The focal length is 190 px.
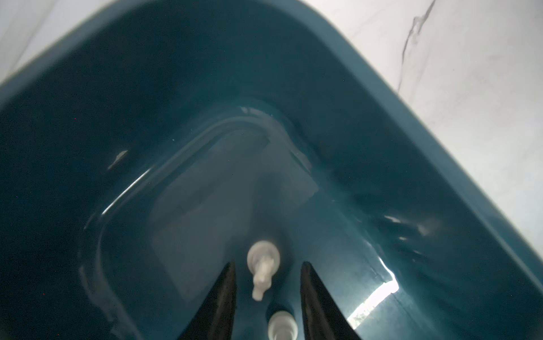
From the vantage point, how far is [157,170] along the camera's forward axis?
0.11 meters

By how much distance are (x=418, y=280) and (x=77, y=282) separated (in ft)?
0.58

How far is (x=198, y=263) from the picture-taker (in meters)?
0.11

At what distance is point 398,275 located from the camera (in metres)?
0.10

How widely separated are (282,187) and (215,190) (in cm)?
3.9

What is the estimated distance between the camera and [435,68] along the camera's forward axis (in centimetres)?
12.1

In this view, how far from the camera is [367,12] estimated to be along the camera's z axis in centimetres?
12.5

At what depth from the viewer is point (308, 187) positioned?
0.361 ft

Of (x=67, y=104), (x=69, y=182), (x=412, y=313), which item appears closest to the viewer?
(x=67, y=104)

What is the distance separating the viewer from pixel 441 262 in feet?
0.24

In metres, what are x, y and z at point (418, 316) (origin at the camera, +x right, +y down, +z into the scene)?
(0.082, 0.077, 0.104)

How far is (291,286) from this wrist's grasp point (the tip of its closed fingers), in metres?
0.02

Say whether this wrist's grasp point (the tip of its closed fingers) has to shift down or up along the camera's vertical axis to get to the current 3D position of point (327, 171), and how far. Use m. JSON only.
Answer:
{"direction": "up", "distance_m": 0.048}

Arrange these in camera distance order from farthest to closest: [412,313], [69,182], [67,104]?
[412,313], [69,182], [67,104]

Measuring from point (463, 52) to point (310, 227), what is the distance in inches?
5.66

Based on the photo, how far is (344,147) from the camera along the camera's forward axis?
7.8 centimetres

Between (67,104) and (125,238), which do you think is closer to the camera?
(67,104)

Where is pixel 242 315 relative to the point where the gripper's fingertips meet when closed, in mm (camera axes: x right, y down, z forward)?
(-14, 26, 11)

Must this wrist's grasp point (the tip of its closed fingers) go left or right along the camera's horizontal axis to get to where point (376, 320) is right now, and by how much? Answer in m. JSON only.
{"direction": "right", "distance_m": 0.059}

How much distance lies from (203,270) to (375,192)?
0.10m

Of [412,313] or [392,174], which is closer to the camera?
[392,174]

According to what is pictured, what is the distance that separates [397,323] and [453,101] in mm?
127

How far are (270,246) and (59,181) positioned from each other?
98mm

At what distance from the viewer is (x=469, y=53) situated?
12.2 cm

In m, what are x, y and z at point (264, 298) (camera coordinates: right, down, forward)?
(-0.002, 0.069, 0.105)

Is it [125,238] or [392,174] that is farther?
[125,238]

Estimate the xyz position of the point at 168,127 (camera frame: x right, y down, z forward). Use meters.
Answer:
(-0.053, -0.018, 0.099)
